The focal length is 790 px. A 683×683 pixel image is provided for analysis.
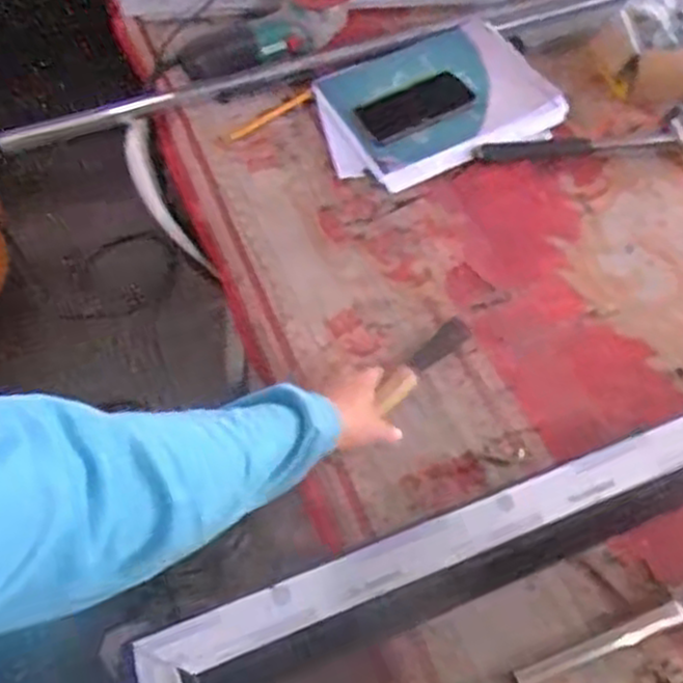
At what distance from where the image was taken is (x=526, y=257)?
0.911 metres

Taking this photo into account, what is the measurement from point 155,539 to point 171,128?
70.3 cm

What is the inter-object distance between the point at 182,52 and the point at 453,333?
0.646 meters

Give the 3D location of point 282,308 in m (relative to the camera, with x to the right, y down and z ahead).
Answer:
(-0.065, -0.040, 0.894)

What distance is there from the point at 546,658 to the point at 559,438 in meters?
0.198

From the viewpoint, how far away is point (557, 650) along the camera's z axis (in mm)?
686

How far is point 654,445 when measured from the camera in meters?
0.711

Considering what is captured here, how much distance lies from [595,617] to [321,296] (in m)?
0.417

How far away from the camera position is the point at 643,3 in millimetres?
1022

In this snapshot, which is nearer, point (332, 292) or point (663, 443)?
point (663, 443)

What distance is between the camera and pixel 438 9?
3.713 ft

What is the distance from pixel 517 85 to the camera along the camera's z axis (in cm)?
103.3

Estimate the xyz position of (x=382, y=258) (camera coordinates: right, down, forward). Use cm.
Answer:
(4.9, -9.9, 92.5)

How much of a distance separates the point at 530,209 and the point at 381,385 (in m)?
0.318

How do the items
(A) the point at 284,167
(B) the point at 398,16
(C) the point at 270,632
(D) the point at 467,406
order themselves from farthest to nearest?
(B) the point at 398,16, (A) the point at 284,167, (D) the point at 467,406, (C) the point at 270,632

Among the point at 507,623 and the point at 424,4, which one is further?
the point at 424,4

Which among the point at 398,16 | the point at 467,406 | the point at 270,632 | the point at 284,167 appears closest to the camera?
the point at 270,632

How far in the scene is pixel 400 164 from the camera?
3.229 feet

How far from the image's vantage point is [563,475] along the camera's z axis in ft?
2.304

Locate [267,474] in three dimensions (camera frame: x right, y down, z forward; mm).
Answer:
(-51, 91, 582)

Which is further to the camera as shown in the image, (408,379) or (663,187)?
(663,187)

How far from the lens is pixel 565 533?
2.363ft

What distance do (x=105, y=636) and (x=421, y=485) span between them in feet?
0.974
